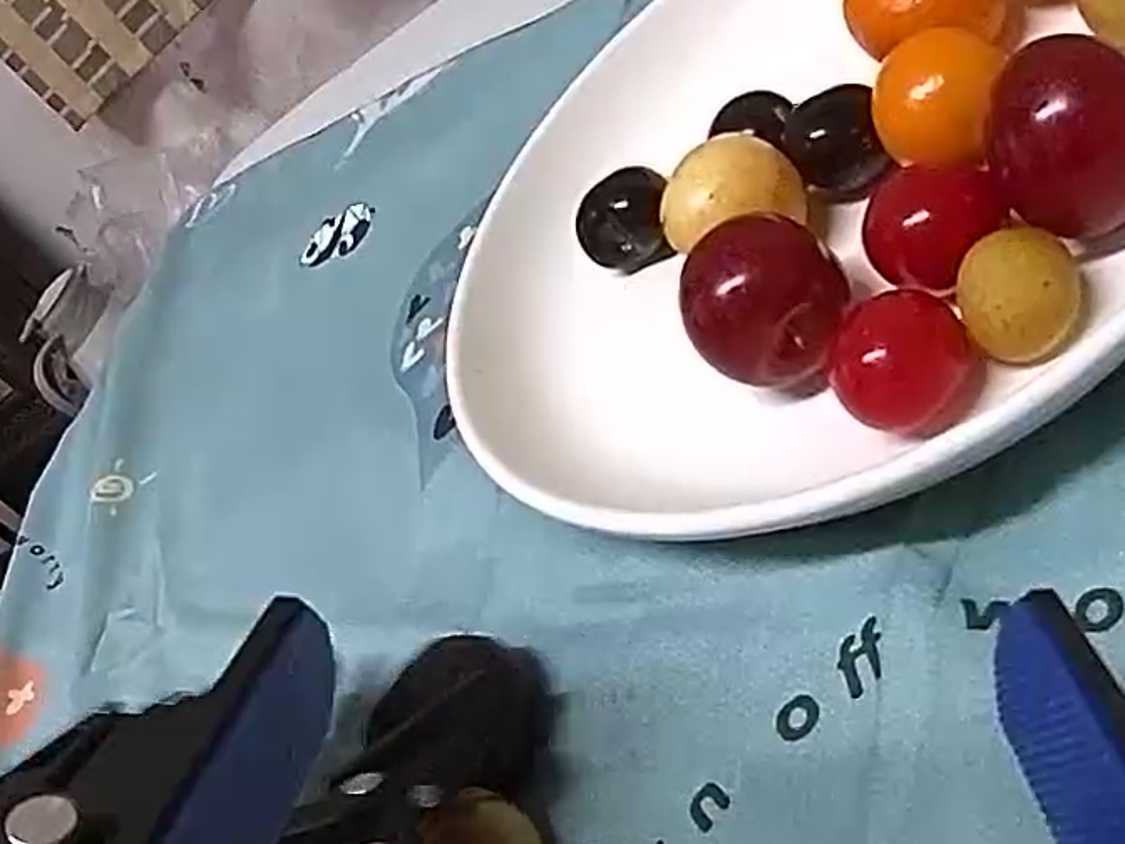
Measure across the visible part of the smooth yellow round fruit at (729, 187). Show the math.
Actual size: about 3.5 cm
Endpoints: (661, 204), (796, 172)
Size in the image = sqrt((796 - 661)^2 + (204 - 172)^2) = 139 px
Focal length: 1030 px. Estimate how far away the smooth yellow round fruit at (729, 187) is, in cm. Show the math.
Distance = focal length * actual size / size in the image = 1030 * 3.5 / 139 = 25.9 cm
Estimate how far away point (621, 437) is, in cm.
26.7
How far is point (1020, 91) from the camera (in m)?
0.196
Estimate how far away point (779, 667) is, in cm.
20.1
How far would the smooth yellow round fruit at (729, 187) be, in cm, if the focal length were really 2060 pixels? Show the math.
Distance = focal length * actual size / size in the image = 2060 * 3.5 / 139 = 51.9 cm
